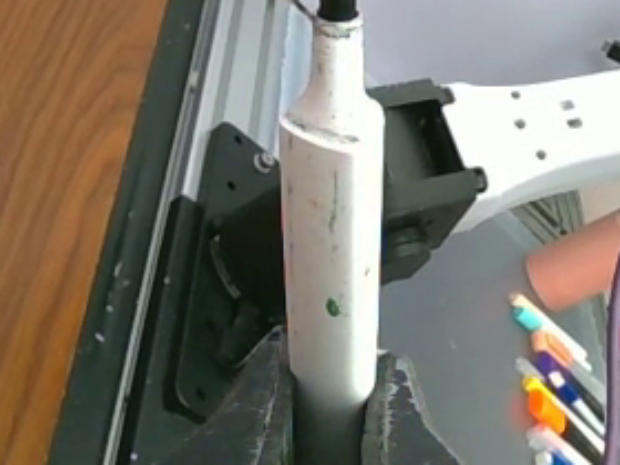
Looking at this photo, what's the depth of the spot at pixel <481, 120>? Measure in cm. 41.2
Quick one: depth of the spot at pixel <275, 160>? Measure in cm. 56.5
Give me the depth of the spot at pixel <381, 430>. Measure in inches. 4.1
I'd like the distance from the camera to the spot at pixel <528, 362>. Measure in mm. 735
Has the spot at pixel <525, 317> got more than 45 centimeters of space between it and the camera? Yep.
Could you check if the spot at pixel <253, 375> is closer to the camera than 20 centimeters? Yep.
